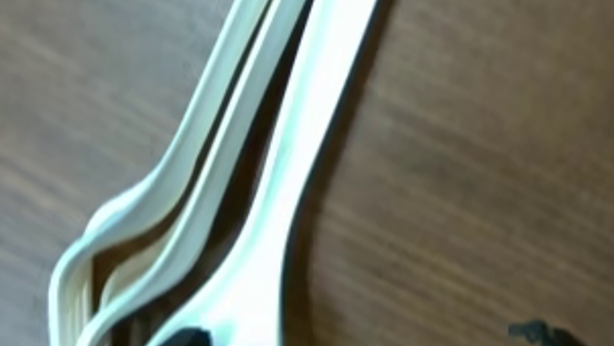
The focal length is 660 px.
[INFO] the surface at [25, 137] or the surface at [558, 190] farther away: surface at [25, 137]
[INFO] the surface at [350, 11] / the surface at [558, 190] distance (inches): 2.0
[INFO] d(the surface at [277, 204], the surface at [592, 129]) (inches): 2.4
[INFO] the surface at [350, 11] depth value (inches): 4.9
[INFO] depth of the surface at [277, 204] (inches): 5.1
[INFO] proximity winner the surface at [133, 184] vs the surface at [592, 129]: surface at [592, 129]
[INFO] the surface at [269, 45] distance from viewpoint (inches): 5.1
